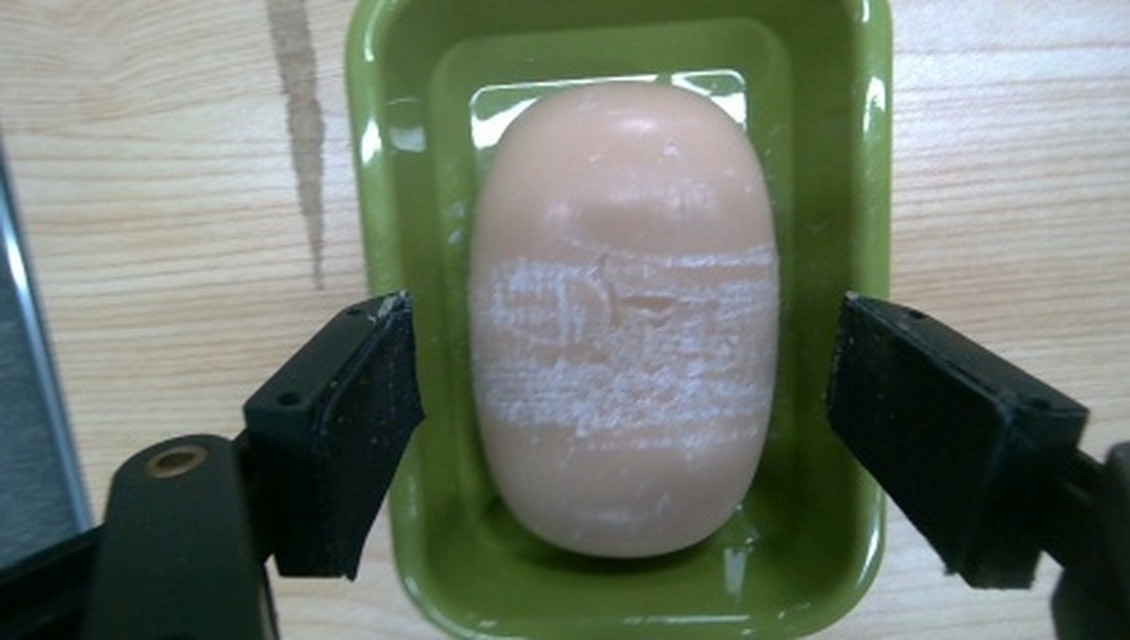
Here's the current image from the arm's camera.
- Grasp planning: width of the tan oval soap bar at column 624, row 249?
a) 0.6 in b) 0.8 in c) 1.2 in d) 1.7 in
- d
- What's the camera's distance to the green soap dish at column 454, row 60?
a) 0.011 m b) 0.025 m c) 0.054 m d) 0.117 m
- d
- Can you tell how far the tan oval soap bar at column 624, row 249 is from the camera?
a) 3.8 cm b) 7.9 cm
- b
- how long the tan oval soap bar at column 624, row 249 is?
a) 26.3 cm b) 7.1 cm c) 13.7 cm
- b
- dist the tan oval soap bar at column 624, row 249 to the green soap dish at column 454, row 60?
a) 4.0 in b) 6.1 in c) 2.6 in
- c
